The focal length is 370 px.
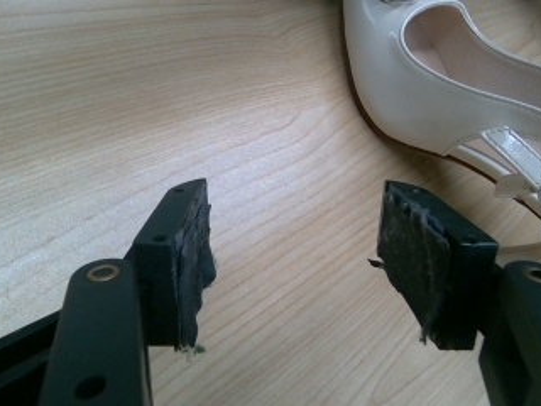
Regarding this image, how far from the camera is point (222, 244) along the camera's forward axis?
0.153 metres

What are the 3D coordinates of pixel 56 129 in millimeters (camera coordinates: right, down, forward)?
(-85, -29, 142)

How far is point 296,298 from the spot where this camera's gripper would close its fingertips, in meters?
0.061

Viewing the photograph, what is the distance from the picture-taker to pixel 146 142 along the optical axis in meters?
0.155

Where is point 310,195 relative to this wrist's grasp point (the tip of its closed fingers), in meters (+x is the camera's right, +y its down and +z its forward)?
(0.013, -0.006, 0.068)

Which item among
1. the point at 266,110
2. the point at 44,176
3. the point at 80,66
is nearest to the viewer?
the point at 44,176

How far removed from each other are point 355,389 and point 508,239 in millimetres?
142

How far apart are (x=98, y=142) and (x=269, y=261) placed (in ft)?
0.283

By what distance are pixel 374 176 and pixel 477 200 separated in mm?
77

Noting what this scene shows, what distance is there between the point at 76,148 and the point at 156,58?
5.9 centimetres

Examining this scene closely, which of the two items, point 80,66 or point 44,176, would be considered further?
point 80,66

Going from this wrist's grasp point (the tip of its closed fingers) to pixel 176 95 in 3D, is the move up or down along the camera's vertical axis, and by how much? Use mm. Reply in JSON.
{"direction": "up", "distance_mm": 52}

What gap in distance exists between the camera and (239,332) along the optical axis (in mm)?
144

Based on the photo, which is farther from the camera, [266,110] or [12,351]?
[266,110]

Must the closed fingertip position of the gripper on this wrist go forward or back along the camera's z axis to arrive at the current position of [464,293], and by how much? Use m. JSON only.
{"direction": "back", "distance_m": 0.036}

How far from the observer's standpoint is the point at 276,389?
14.2 cm

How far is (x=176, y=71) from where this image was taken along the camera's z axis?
0.173 meters

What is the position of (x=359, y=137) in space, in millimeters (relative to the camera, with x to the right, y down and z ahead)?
(49, -36, 206)

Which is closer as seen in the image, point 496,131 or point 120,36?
point 496,131

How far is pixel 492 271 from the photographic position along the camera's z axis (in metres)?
0.074

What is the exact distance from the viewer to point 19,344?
6.3cm

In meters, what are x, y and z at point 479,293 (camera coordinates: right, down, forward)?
(0.042, 0.018, 0.075)

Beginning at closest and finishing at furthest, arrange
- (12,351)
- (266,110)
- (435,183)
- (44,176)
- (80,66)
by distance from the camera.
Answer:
(12,351) < (44,176) < (80,66) < (266,110) < (435,183)

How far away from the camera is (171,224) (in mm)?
79

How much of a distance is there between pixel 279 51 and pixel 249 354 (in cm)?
15.7

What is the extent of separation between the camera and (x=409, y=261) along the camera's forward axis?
0.299 ft

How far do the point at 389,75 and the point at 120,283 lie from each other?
0.563 ft
